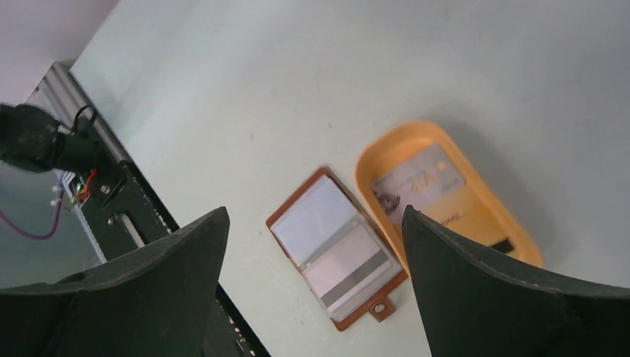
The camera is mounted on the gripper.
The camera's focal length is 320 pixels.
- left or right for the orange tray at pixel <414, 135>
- right
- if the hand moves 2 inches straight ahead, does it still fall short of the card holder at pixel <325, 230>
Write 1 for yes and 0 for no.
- 1
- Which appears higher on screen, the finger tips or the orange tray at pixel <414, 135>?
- the orange tray at pixel <414, 135>
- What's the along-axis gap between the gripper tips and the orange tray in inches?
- approx. 6.8 inches
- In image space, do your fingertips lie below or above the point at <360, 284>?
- above
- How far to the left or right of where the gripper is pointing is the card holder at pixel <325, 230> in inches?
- right 0.4 inches
